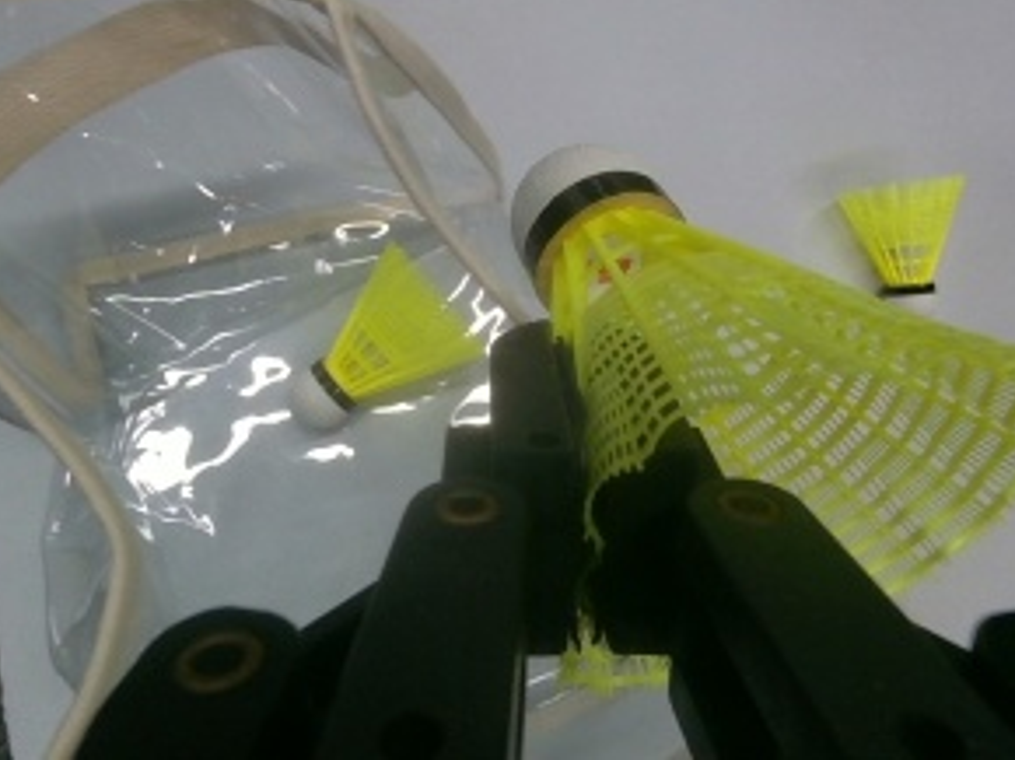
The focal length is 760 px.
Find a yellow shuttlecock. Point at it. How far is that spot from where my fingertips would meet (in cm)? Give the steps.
Where the fingertips would meet: pixel (559, 383), depth ≈ 11.2 cm
Yellow shuttlecock: pixel (404, 341), depth ≈ 31.9 cm
Ahead = object depth − fingertip depth = 31.9 − 11.2 = 20.7 cm
Right of the fingertips ≈ -4.6 cm
Down from the fingertips ≈ -0.5 cm
Total distance = √(ahead² + right² + down²) = √(20.7² + (-4.6)² + (-0.5)²) = 21.2 cm
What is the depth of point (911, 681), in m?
0.050
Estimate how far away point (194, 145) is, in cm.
35.1
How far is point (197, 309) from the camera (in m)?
0.333
